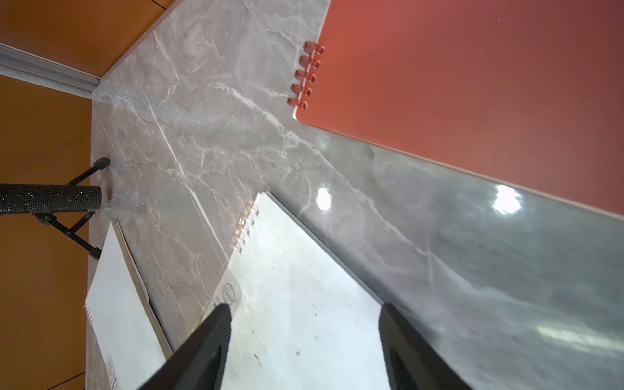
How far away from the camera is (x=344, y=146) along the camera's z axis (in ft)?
0.512

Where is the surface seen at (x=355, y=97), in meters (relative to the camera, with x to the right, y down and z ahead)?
(0.034, -0.060, 0.150)

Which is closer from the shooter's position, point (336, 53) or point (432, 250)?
point (432, 250)

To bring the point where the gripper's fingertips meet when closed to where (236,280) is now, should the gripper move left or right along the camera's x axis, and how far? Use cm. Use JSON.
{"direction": "left", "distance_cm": 6.7}

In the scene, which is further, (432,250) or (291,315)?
(291,315)

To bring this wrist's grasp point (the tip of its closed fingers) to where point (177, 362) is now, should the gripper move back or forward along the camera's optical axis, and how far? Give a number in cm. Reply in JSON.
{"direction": "back", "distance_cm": 3.1}

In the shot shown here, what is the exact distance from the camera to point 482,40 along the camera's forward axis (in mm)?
113

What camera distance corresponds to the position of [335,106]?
0.516 feet

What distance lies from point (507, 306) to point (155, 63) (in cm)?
45.2

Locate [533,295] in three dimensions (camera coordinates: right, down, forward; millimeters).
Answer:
(106, 45, 102)

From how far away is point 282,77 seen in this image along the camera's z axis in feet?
0.623

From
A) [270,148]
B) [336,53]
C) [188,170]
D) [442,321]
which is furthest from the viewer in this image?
[188,170]

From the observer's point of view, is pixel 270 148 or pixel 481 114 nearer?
pixel 481 114

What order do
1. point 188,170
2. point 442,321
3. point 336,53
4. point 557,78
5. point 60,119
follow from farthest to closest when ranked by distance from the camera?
point 60,119 > point 188,170 > point 336,53 > point 442,321 > point 557,78

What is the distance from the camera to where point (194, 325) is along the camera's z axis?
24.8 cm

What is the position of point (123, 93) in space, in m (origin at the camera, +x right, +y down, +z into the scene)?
(-0.328, -0.164, 0.393)

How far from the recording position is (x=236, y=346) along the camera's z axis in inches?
8.23

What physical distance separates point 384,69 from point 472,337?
15.0 centimetres

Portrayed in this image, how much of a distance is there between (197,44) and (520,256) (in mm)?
345

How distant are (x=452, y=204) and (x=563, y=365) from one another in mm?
76

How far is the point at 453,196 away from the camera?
12.0cm

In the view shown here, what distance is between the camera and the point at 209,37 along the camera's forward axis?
9.93 inches

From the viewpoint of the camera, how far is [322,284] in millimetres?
161

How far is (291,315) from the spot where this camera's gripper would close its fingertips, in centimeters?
9.1

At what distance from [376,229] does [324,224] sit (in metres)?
0.038

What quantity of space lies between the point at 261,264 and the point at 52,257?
56.8 centimetres

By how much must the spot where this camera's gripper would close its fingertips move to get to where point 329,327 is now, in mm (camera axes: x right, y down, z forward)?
(16, 41, 62)
